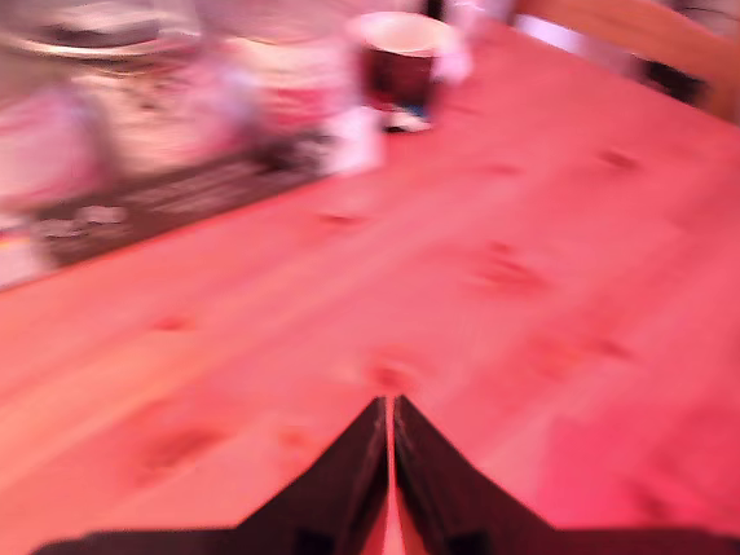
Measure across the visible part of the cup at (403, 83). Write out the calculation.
Real size ≈ 10.6 cm
Edge pixels: (403, 12), (403, 131)
Size in the image = 131 − 12 = 119 px
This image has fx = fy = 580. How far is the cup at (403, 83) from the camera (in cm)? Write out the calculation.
Depth = focal length × real size ÷ size in the image = 580 × 10.6 ÷ 119 = 51.7 cm
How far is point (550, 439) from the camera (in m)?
0.326
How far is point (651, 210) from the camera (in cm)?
47.8
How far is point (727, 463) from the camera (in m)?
0.320
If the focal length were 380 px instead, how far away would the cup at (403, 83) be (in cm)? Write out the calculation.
Depth = focal length × real size ÷ size in the image = 380 × 10.6 ÷ 119 = 33.8 cm
